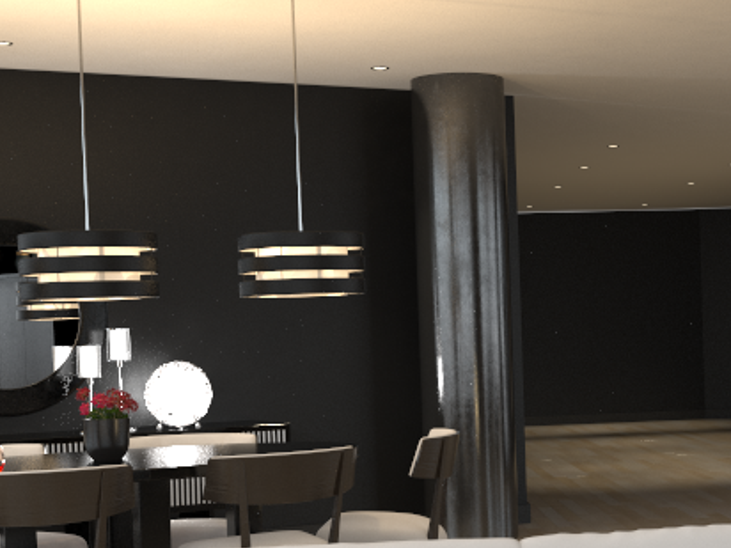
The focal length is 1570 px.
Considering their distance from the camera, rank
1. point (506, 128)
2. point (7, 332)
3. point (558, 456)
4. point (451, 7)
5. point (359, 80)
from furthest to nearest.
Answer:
point (558, 456)
point (506, 128)
point (359, 80)
point (7, 332)
point (451, 7)

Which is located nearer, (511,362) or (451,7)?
(451,7)

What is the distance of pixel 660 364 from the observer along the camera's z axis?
1996 cm

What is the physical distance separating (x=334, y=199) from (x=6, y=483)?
13.9 feet

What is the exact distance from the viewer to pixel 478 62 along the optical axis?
881 cm

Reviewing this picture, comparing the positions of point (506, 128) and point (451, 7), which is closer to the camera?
point (451, 7)

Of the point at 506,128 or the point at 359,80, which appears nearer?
the point at 359,80

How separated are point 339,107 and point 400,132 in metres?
0.41

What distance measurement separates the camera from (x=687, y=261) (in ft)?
65.7

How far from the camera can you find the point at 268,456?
19.4 ft

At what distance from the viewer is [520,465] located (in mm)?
9907

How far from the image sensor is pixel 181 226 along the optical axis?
9.14m

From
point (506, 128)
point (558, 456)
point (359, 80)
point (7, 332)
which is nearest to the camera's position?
point (7, 332)

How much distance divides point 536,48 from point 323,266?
7.91ft

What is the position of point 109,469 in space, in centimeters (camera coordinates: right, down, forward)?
(-90, 70, 568)

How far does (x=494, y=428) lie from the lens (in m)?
9.07

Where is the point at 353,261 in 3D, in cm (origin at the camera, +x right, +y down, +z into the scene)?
(-4, -5, 668)

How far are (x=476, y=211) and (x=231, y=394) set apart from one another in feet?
5.80

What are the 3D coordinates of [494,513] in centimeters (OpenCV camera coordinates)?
(75, 140, 905)

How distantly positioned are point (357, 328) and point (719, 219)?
1147 centimetres

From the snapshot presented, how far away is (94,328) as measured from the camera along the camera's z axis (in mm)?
8896

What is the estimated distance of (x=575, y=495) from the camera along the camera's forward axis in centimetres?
1141

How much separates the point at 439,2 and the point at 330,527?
2513 millimetres
